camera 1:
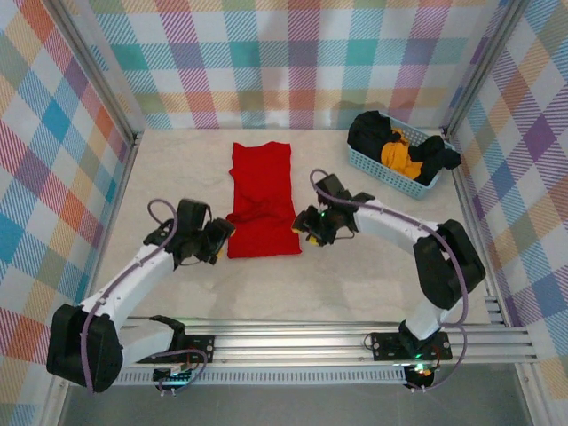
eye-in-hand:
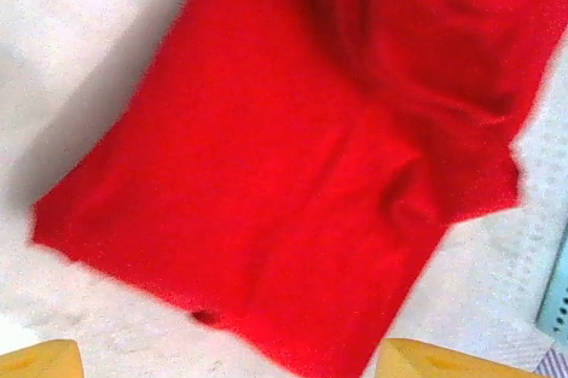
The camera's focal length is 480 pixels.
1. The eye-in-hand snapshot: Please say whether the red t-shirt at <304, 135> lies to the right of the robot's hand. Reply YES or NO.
YES
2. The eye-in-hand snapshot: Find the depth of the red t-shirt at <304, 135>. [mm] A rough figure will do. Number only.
198
